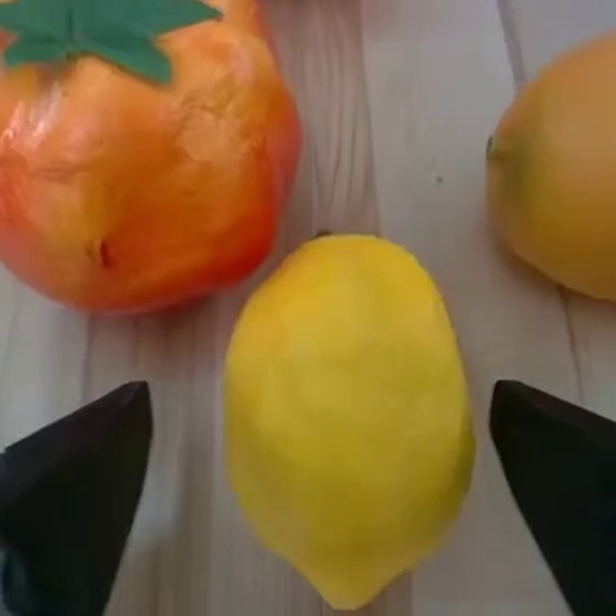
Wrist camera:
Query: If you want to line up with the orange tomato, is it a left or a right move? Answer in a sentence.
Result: The lateral correction needed for the orange tomato is to the left.
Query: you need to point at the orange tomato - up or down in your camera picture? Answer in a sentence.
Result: To be aimed dead at the orange tomato, I should move in my camera view up.
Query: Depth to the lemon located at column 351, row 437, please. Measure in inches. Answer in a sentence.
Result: The lemon located at column 351, row 437 is at a depth of 3.5 inches.
